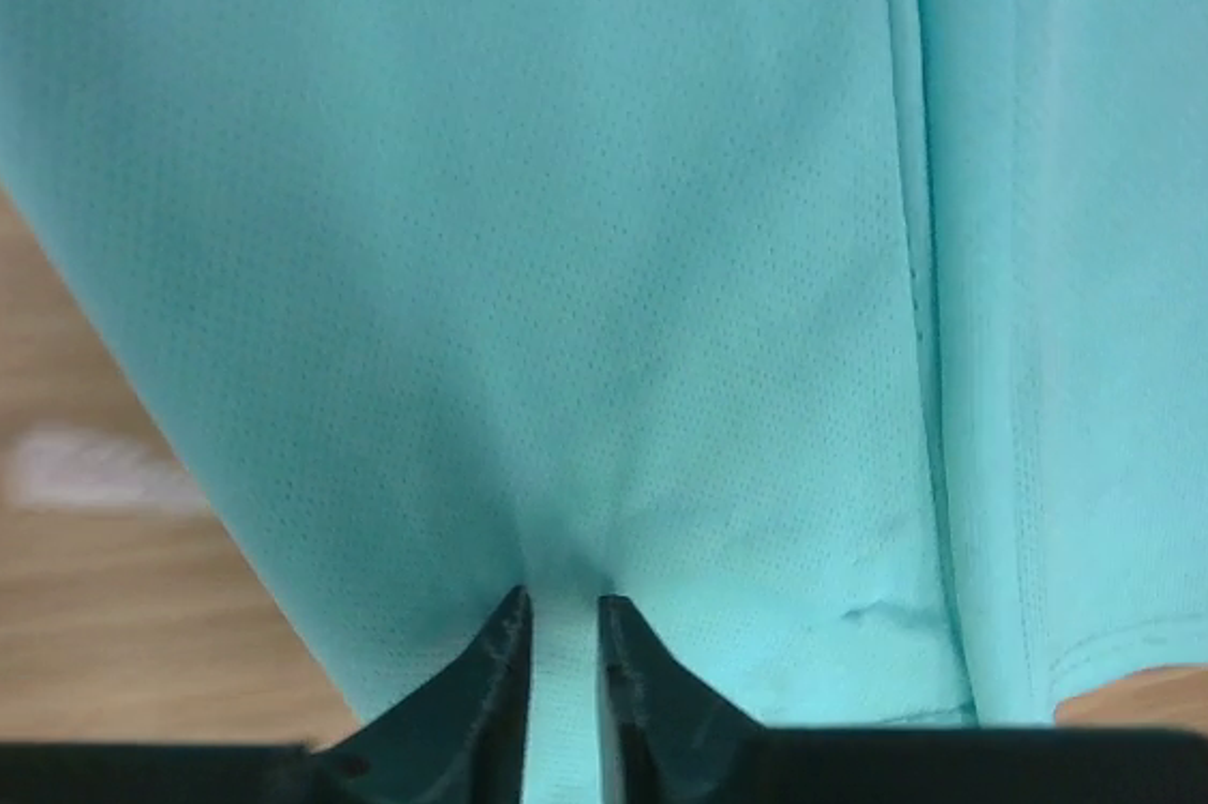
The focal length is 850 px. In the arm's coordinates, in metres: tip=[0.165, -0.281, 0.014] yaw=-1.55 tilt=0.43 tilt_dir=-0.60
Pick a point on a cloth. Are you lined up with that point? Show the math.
Cloth: pixel (825, 326)
Going straight down, the gripper lands at: (565, 611)
Offset right in the picture ≈ 0.043 m
Offset up in the picture ≈ 0.049 m
Picture right, in the arm's axes = (cos(yaw), sin(yaw)) = (cos(-1.55), sin(-1.55)) = (0.021, -1.000)
Picture up, in the arm's axes = (-sin(yaw), cos(yaw)) = (1.000, 0.021)
Move = offset right × picture right + offset up × picture up = 0.043 × (0.021, -1.000) + 0.049 × (1.000, 0.021) = (0.050, -0.042) m
Target = tip + move = (0.165, -0.281) + (0.050, -0.042) = (0.215, -0.323) m
Length of the move = √(0.050² + (-0.042)²) = 0.065 m
Lined up (within 0.02 m)? 0.065 ≥ 0.02, so no
